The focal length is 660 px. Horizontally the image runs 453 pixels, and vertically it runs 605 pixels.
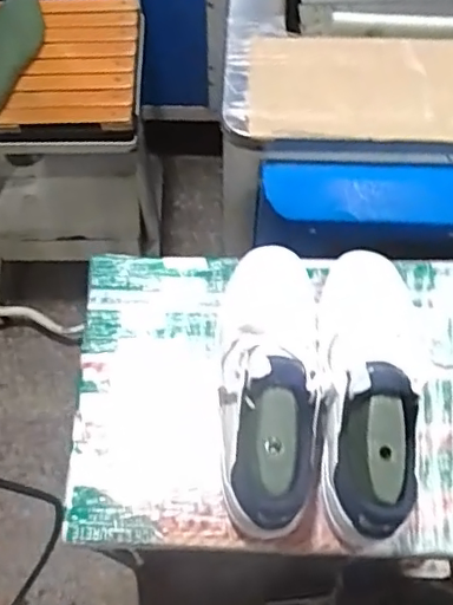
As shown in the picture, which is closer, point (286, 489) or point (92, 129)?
point (286, 489)

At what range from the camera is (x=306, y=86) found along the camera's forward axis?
82.3cm

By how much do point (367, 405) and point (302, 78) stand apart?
43.7 centimetres

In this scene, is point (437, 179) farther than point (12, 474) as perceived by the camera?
No

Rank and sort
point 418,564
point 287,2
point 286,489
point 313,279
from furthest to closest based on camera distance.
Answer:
point 418,564 > point 287,2 > point 313,279 > point 286,489

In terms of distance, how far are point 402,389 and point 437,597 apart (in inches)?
23.31

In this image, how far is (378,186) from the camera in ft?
2.76

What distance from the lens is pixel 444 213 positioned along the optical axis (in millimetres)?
847

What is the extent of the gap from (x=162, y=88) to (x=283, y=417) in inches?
41.55

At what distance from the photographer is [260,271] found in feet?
2.53

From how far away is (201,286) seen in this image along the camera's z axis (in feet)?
2.58

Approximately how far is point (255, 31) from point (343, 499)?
59.5 centimetres

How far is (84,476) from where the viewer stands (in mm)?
703

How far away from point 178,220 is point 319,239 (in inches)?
35.07

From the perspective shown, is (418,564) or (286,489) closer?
(286,489)

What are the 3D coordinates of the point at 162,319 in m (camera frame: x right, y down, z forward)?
(-0.076, 0.018, 0.776)

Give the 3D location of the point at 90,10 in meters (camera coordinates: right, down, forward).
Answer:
(-0.230, -0.493, 1.068)

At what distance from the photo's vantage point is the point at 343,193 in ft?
2.79

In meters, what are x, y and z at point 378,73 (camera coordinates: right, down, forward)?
(0.190, -0.290, 0.827)

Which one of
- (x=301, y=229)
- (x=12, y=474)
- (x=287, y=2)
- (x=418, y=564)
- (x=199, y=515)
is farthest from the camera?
(x=12, y=474)

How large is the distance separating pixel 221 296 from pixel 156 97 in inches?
33.93

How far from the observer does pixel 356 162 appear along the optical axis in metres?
0.83

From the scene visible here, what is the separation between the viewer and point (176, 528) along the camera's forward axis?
2.259ft
